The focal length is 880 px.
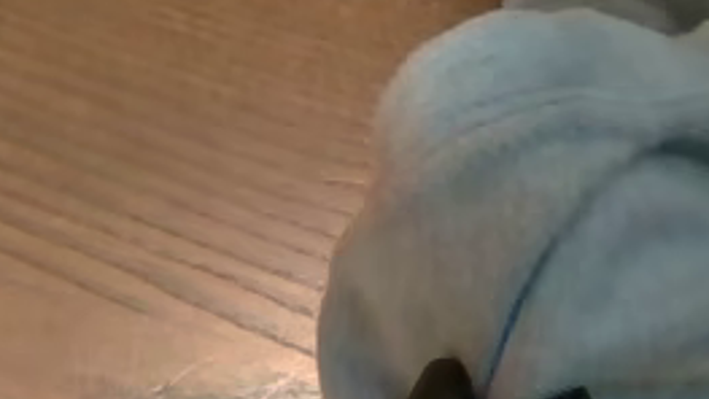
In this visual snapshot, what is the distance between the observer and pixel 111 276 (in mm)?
256

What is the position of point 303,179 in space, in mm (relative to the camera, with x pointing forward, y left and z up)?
(246, 13, 6)

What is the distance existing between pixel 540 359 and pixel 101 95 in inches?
7.54

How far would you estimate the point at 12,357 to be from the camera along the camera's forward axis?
262 mm

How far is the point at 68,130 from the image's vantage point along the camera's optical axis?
25.6 centimetres

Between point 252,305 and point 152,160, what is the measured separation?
48 millimetres

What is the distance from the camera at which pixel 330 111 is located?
24.4cm

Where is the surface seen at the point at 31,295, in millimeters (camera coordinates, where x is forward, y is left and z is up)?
(260, 86, -25)

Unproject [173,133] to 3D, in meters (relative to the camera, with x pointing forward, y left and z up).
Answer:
(0.251, 0.048, 0.019)

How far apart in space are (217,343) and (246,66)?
7.6cm

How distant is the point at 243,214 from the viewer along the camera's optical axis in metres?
0.25

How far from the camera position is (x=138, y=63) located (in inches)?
9.92

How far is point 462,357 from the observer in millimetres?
98

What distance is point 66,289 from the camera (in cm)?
25.8

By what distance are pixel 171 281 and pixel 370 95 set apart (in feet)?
0.24

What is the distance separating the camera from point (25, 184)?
10.19 inches
